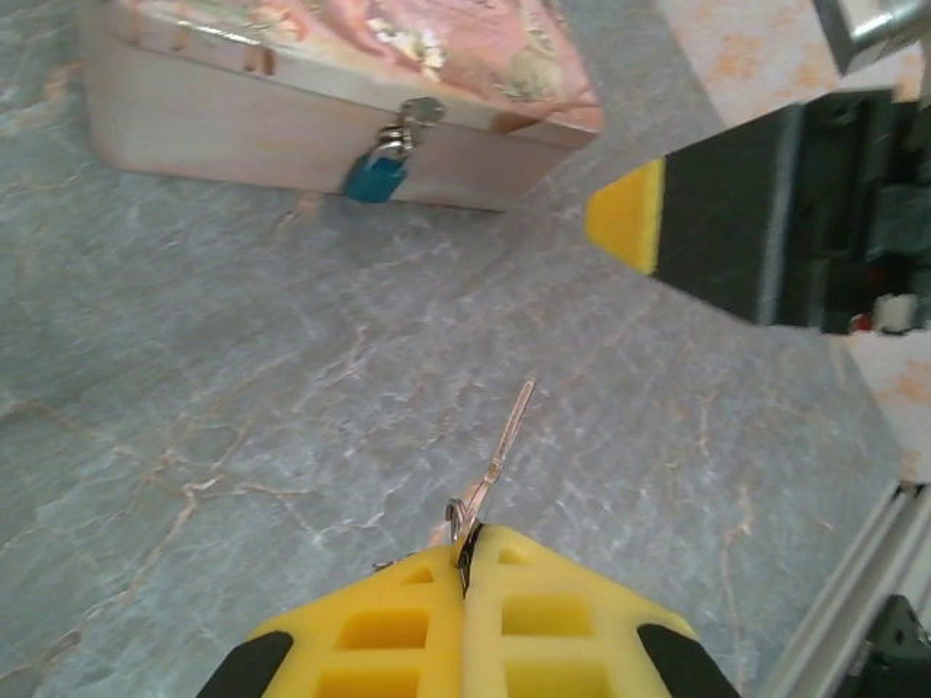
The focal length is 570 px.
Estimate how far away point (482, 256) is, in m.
0.350
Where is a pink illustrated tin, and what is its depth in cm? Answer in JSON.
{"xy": [269, 93], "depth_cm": 22.2}
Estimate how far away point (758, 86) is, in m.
0.666
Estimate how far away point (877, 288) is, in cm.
15.9
